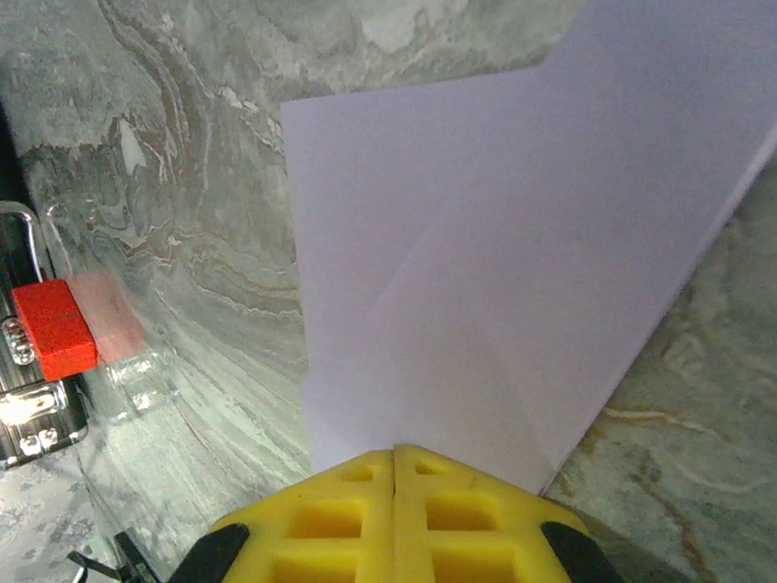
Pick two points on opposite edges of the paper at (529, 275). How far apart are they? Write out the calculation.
True span ≈ 5.8 cm
Edges: (529, 72), (529, 488)
Apparent span = 488 − 72 = 416 px
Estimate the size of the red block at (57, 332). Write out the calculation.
True span ≈ 6.5 cm
Edges: (37, 283), (74, 373)
Apparent span = √((74 − 37)² + (373 − 283)²) = 97 px
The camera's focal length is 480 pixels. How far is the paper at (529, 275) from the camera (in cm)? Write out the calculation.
Distance from the camera = focal length × true span / apparent span = 480 × 5.8 / 416 = 6.7 cm
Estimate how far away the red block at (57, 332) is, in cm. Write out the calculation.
Distance from the camera = focal length × true span / apparent span = 480 × 6.5 / 97 = 32.2 cm
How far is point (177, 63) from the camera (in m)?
0.119
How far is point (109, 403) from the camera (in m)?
0.330
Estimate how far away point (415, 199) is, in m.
0.073
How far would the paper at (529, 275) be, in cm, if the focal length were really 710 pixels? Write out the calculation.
Distance from the camera = focal length × true span / apparent span = 710 × 5.8 / 416 = 9.9 cm
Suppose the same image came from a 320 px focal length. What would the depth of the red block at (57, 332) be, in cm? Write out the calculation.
Distance from the camera = focal length × true span / apparent span = 320 × 6.5 / 97 = 21.4 cm
